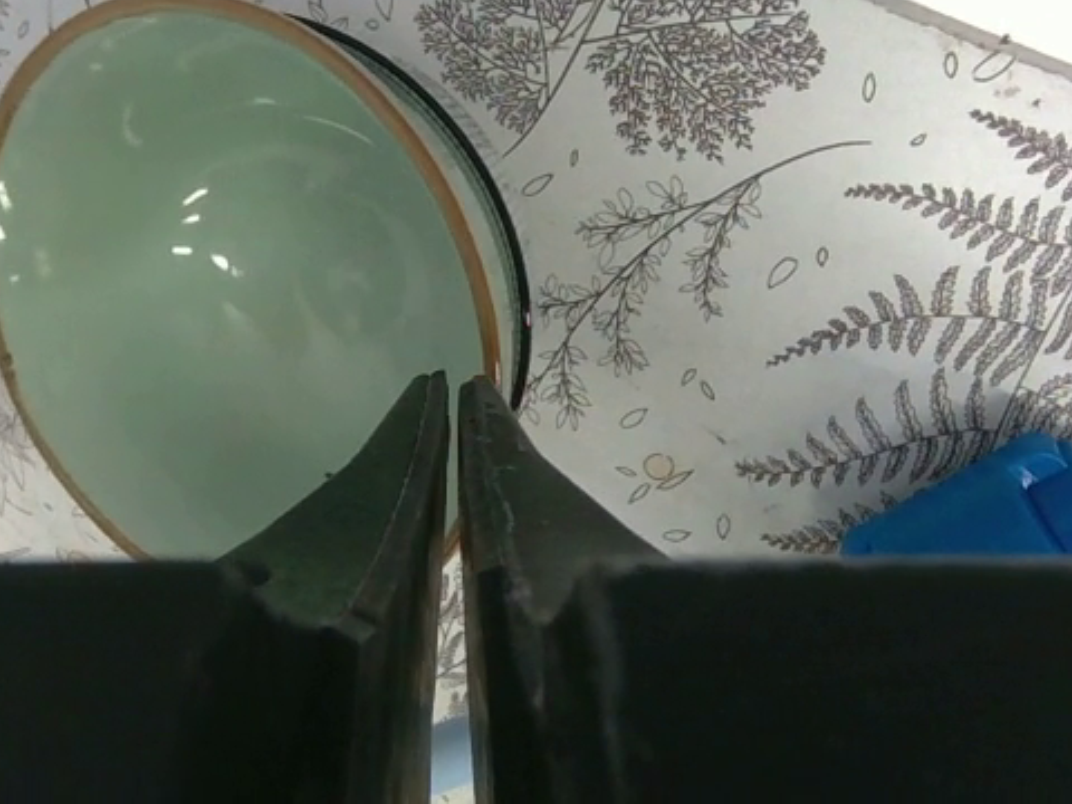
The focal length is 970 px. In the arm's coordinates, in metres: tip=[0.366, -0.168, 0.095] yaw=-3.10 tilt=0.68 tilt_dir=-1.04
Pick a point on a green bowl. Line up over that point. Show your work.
Green bowl: pixel (246, 251)
Spot straight below the gripper: (591, 253)
Offset right in the image ≈ -0.068 m
Offset up in the image ≈ 0.005 m
Image right, in the arm's axes = (cos(yaw), sin(yaw)) = (cos(-3.10), sin(-3.10)) = (-0.999, -0.042)
Image up, in the arm's axes = (-sin(yaw), cos(yaw)) = (0.042, -0.999)
Move = offset right × image right + offset up × image up = -0.068 × (-0.999, -0.042) + 0.005 × (0.042, -0.999) = (0.068, -0.002) m
Target = tip + move = (0.366, -0.168) + (0.068, -0.002) = (0.434, -0.170) m
Length of the move = √(0.068² + (-0.002)²) = 0.068 m
Lined up before the move (within 0.02 m)? 0.068 ≥ 0.02, so no
